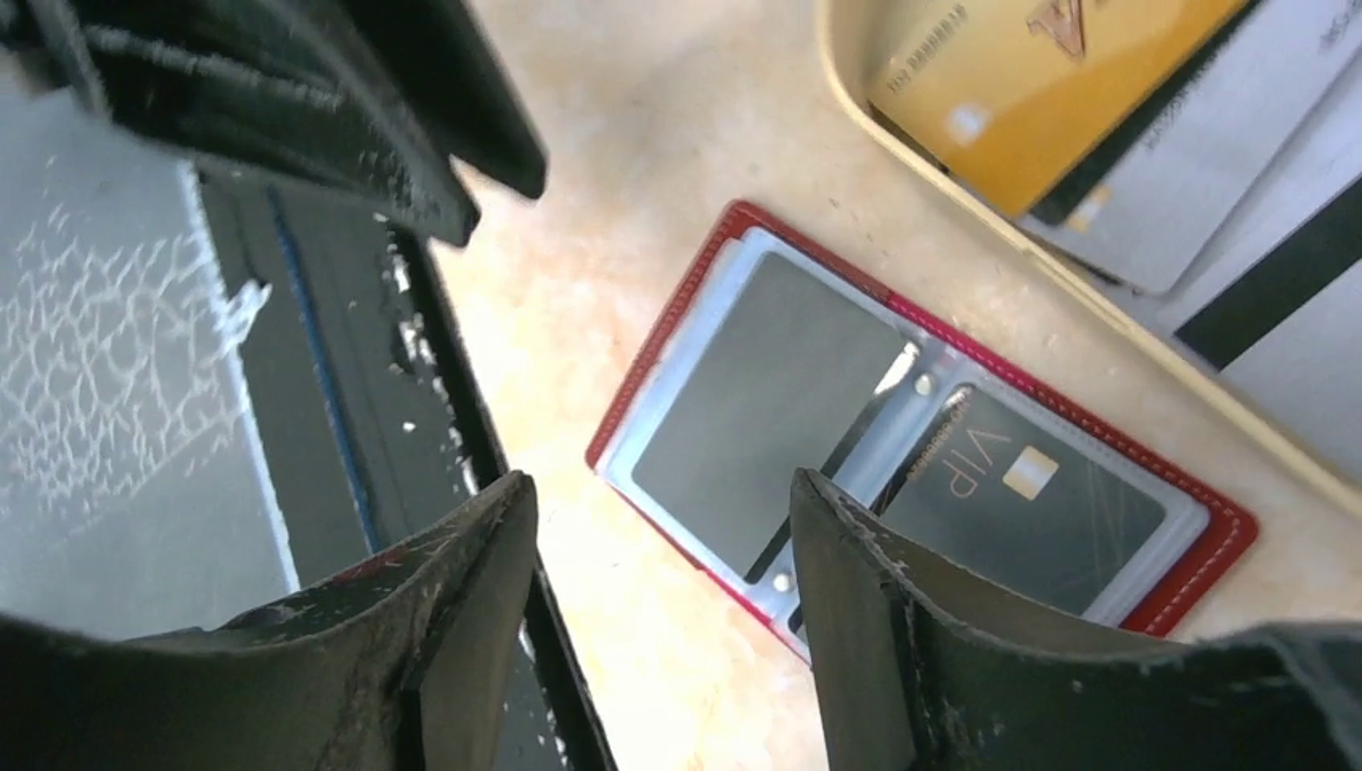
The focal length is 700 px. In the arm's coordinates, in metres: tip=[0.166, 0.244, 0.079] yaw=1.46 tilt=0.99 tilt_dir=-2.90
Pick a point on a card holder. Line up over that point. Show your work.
Card holder: pixel (797, 373)
Going straight down, the gripper lands at: (763, 467)
Gap right in the picture ≈ 0.010 m
Gap up in the picture ≈ 0.027 m
Picture right, in the arm's axes = (cos(yaw), sin(yaw)) = (cos(1.46), sin(1.46)) = (0.111, 0.994)
Picture up, in the arm's axes = (-sin(yaw), cos(yaw)) = (-0.994, 0.111)
Move = gap right × picture right + gap up × picture up = 0.010 × (0.111, 0.994) + 0.027 × (-0.994, 0.111) = (-0.026, 0.013) m
Target = tip + move = (0.166, 0.244) + (-0.026, 0.013) = (0.140, 0.257) m
Length of the move = √((-0.026)² + 0.013²) = 0.029 m
Lined up before the move (within 0.02 m)? 0.029 ≥ 0.02, so no
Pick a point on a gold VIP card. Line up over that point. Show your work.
Gold VIP card: pixel (1014, 76)
Going straight down, the gripper lands at: (763, 467)
Gap right in the picture ≈ 0.069 m
Gap up in the picture ≈ 0.098 m
Picture right, in the arm's axes = (cos(yaw), sin(yaw)) = (cos(1.46), sin(1.46)) = (0.111, 0.994)
Picture up, in the arm's axes = (-sin(yaw), cos(yaw)) = (-0.994, 0.111)
Move = gap right × picture right + gap up × picture up = 0.069 × (0.111, 0.994) + 0.098 × (-0.994, 0.111) = (-0.090, 0.079) m
Target = tip + move = (0.166, 0.244) + (-0.090, 0.079) = (0.076, 0.323) m
Length of the move = √((-0.090)² + 0.079²) = 0.120 m
Lined up before the move (within 0.02 m)? 0.120 ≥ 0.02, so no
